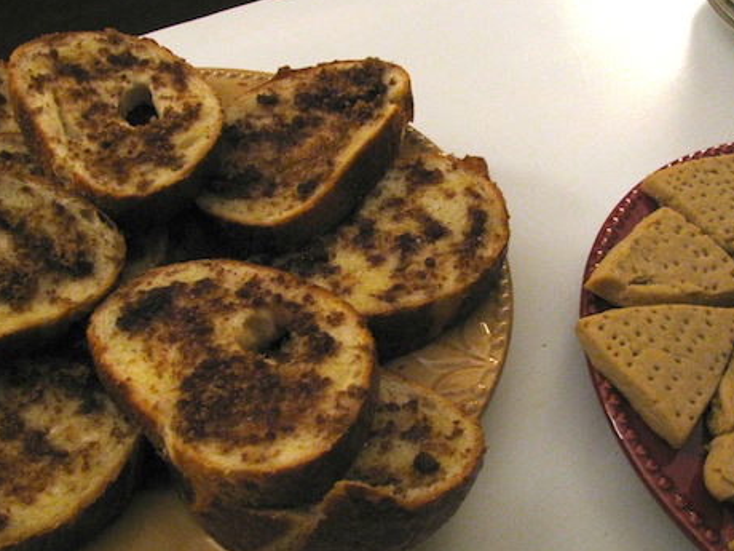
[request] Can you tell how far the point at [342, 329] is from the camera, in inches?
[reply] Around 19.1 inches.
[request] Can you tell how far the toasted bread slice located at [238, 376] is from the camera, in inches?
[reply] Around 18.6 inches.
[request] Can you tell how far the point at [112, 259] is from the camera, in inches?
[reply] Around 20.1 inches.
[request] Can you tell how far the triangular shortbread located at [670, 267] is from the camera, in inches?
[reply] Around 20.9 inches.
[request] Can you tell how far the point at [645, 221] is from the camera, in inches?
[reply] Around 21.4 inches.
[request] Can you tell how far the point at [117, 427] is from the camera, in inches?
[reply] Around 19.0 inches.
